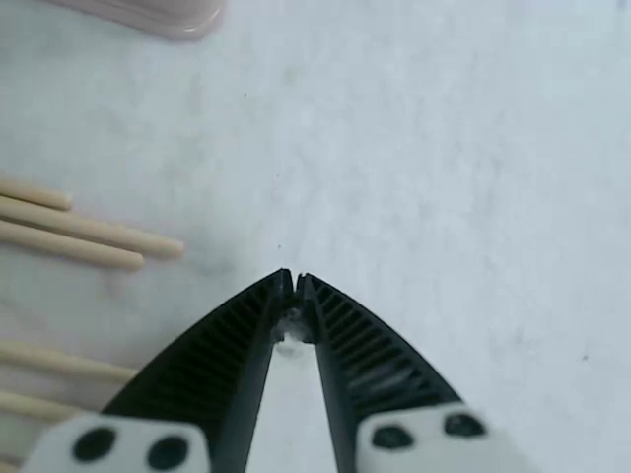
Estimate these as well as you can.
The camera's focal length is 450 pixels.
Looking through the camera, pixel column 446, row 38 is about 24.7 centimeters away.
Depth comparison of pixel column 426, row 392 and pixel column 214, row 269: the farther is pixel column 214, row 269.
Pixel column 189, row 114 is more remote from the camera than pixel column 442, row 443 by 11.2 centimeters.
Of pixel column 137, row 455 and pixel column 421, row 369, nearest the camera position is pixel column 137, row 455.
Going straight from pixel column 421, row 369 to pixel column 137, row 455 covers 5.8 centimeters.
